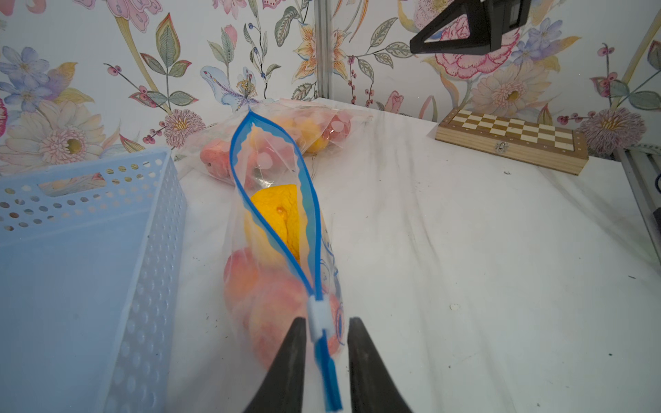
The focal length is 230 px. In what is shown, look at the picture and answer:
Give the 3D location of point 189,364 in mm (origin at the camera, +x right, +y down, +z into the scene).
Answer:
(-120, 134, 202)

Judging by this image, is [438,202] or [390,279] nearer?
[390,279]

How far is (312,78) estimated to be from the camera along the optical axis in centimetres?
77.2

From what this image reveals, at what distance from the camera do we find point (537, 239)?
0.968ft

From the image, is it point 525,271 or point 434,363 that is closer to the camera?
point 434,363

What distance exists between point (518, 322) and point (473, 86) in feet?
1.730

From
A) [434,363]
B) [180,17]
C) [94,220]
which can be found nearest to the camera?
[434,363]

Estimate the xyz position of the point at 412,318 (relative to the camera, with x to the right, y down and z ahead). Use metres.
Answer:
(0.083, 0.108, 0.227)

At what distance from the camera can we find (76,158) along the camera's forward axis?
15.48 inches

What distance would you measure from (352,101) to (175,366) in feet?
2.512

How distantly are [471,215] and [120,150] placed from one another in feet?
2.026

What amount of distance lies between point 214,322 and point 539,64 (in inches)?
27.90

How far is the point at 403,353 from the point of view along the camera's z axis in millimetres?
204

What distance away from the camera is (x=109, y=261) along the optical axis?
0.932ft

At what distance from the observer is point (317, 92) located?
31.90 inches

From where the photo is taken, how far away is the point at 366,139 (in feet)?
1.692

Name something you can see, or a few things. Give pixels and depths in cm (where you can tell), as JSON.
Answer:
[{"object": "peach", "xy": [258, 285]}, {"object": "table", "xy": [465, 251], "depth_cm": 28.5}, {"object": "blue track", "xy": [236, 157]}, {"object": "zip-top bag", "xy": [321, 257]}, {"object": "blue basket", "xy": [157, 251], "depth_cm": 21.9}, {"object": "white slider", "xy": [316, 319], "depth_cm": 8.5}]

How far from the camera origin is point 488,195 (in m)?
0.362
